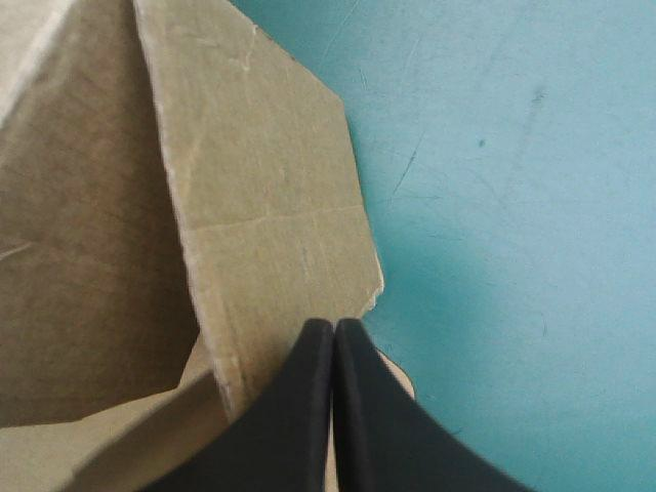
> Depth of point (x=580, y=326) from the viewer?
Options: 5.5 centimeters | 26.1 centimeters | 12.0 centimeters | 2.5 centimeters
26.1 centimeters
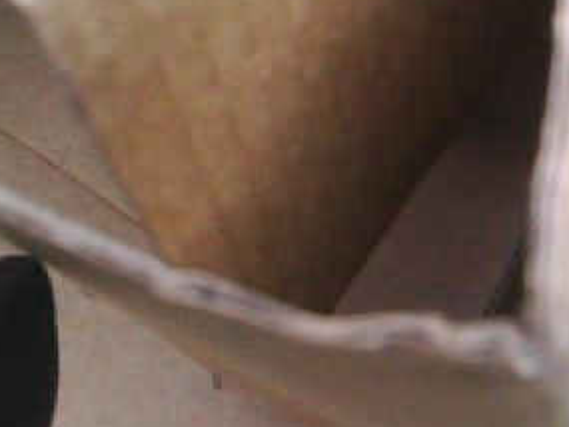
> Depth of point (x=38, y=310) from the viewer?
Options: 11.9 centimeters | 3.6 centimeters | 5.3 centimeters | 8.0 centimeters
11.9 centimeters
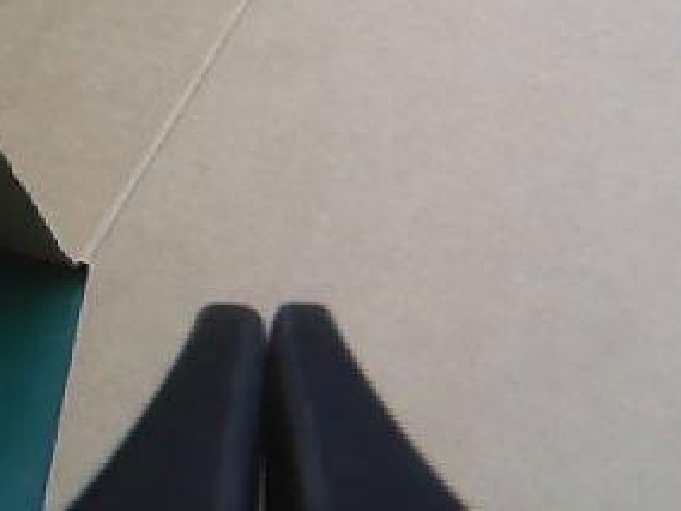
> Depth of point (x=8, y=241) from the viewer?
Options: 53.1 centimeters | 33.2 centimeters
33.2 centimeters
